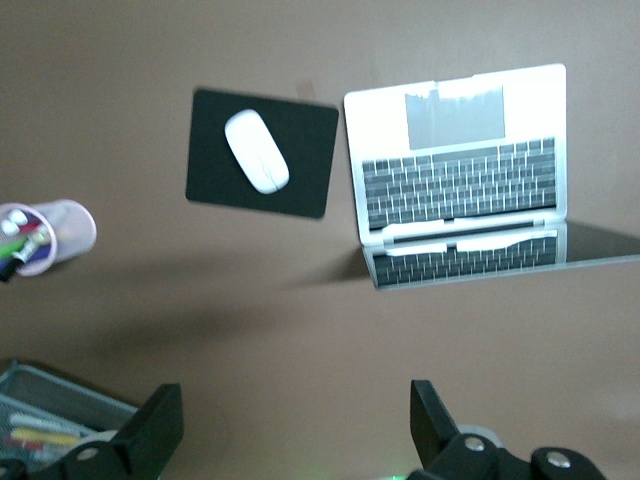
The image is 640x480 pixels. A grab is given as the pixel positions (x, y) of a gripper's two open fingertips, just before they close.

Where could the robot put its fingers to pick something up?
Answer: [[235, 166], [281, 139]]

